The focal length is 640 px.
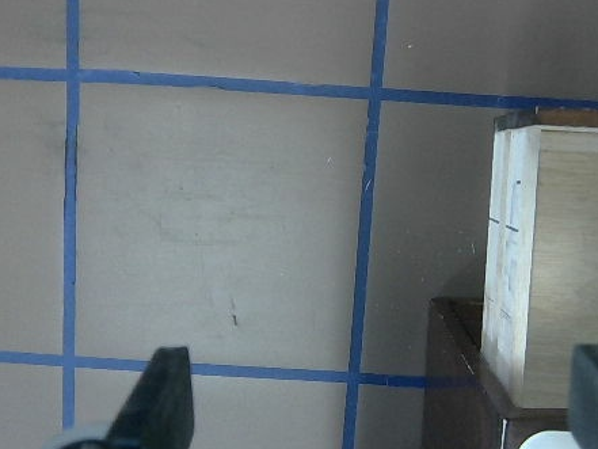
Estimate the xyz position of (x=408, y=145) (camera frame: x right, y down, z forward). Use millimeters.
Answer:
(89, -63, 505)

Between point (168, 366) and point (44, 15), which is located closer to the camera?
point (168, 366)

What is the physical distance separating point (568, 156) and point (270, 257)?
248 mm

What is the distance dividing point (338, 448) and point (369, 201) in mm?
215

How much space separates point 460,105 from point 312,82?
120 millimetres

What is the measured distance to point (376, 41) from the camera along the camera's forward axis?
1.616 feet

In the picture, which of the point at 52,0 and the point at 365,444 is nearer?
the point at 52,0

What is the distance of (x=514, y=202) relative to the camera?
0.349m

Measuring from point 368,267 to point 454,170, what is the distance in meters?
0.107

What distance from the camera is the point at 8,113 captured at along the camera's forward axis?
1.691 feet

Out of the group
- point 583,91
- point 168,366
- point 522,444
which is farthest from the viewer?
point 583,91

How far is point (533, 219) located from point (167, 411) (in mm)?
260

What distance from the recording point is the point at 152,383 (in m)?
0.128

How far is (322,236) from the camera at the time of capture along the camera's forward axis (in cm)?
52.1

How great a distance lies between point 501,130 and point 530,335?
0.130 metres

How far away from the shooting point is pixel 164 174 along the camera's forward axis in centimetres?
51.8

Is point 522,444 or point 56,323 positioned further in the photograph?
point 56,323

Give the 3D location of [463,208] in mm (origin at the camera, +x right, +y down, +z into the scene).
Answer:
(134, -13, 512)

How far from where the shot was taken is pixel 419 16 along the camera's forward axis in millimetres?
488

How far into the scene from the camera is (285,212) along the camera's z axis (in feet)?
1.703

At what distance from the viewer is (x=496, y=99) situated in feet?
1.627

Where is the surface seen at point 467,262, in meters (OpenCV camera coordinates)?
(0.139, 0.031, 0.519)

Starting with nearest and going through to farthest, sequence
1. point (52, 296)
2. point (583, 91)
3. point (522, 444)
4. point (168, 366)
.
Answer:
point (168, 366)
point (522, 444)
point (583, 91)
point (52, 296)
